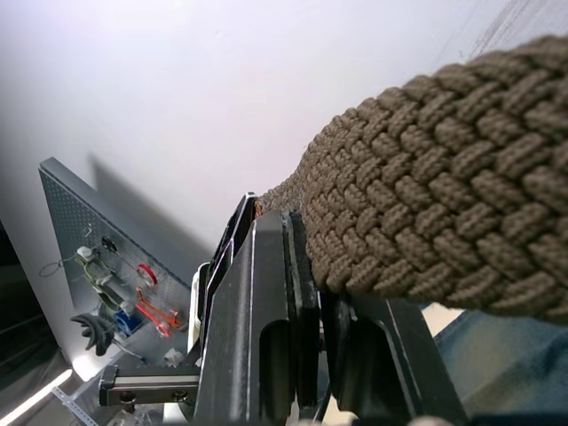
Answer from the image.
Estimate depth: the woven strap at (x=445, y=231). In meters, please. Reply in plain English. Answer: Approximately 0.056 metres.
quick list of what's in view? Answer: braided brown strap, black gripper jaws, grey pegboard with hanging items, wall, blue denim
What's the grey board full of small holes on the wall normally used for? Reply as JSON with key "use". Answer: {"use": "hanging and organizing tools and small items"}
Depth of the point at (x=288, y=67) from the viewer? In meters, please. Reply in plain English. Answer: The depth is 0.712 metres.
depth of the point at (x=408, y=30)
In meters, please. Reply in plain English. Answer: Roughly 0.578 metres.
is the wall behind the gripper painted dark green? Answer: No, the wall is white or pale grey.
